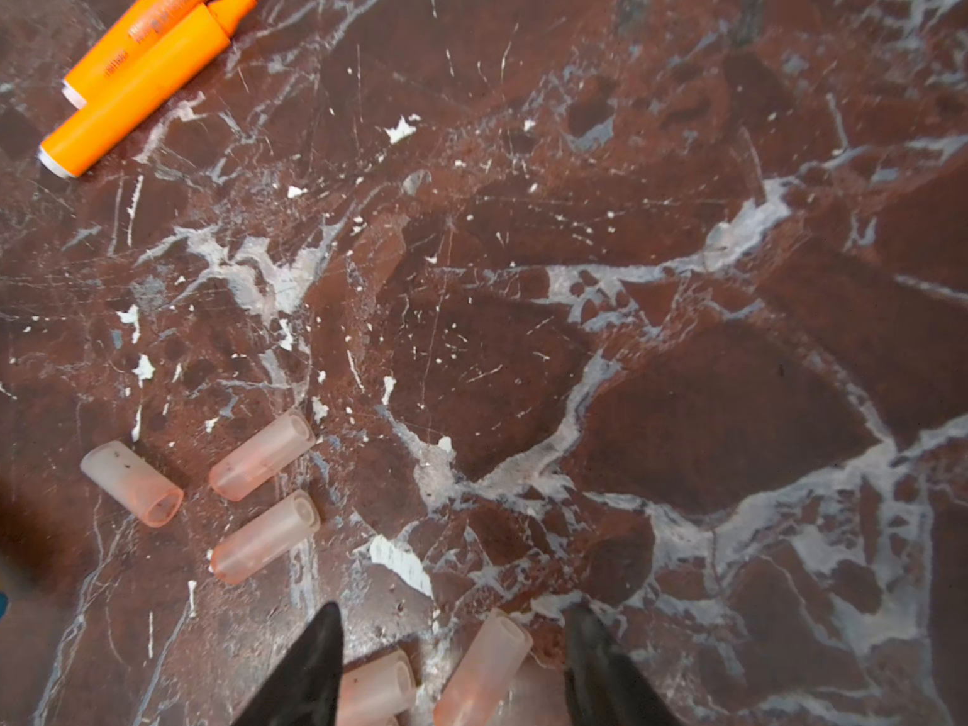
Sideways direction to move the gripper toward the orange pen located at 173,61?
left

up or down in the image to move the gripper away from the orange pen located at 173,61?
down

